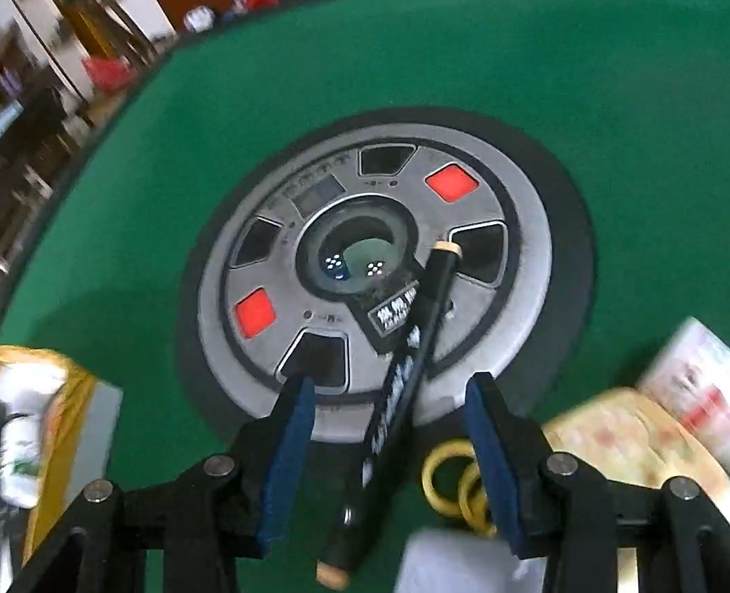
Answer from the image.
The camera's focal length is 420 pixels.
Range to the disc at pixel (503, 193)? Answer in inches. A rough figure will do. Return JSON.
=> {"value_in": 8}
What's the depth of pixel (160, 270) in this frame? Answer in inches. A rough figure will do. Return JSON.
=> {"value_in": 10}
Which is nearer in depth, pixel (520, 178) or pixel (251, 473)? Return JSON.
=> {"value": "pixel (251, 473)"}
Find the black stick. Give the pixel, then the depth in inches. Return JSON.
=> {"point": [414, 351], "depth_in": 7}
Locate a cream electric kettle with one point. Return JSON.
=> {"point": null}
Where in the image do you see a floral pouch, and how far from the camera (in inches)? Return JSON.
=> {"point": [634, 448], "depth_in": 4}
